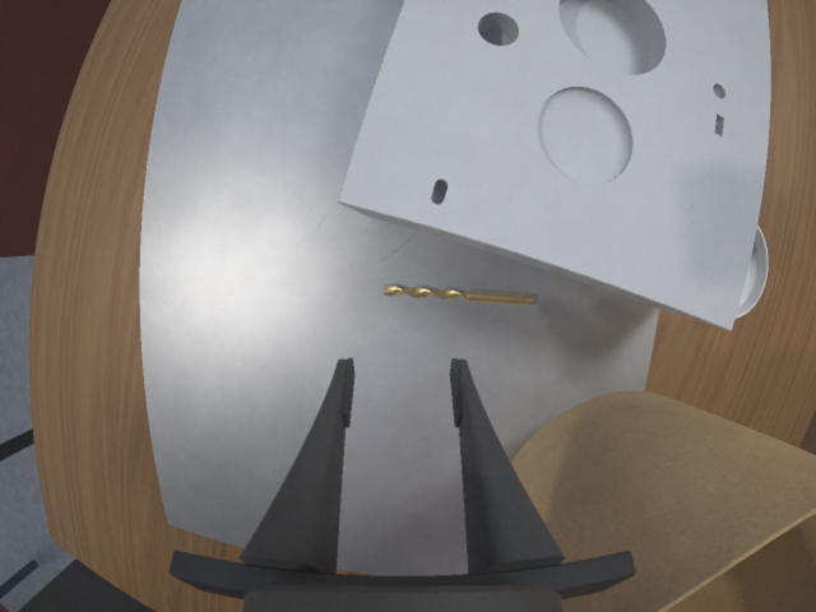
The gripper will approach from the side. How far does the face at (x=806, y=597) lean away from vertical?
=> Approx. 6 deg.
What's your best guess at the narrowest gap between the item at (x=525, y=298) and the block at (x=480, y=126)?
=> Approx. 0.016 m.
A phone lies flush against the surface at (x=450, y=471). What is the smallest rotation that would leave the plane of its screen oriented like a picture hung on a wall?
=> Approx. 90 deg.
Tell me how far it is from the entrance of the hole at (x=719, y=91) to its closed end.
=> Approx. 0.004 m.
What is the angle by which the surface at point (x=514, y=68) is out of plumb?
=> Approx. 90 deg.
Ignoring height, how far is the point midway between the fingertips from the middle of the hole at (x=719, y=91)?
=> Approx. 0.183 m.
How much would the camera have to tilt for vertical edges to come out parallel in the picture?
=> Approx. 81 deg.
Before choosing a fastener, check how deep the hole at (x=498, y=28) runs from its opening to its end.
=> Approx. 0.016 m.
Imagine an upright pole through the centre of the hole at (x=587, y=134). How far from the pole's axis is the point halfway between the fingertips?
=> Approx. 0.107 m.
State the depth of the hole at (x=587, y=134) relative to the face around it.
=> Approx. 0.004 m.
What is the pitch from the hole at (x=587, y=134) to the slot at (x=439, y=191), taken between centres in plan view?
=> Approx. 0.065 m.
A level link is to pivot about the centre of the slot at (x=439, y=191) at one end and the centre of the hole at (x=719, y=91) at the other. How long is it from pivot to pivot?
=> Approx. 0.145 m.
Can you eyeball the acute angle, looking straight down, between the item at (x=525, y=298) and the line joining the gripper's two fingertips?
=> Approx. 3 deg.
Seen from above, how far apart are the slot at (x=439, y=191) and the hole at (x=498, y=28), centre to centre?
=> Approx. 0.076 m.
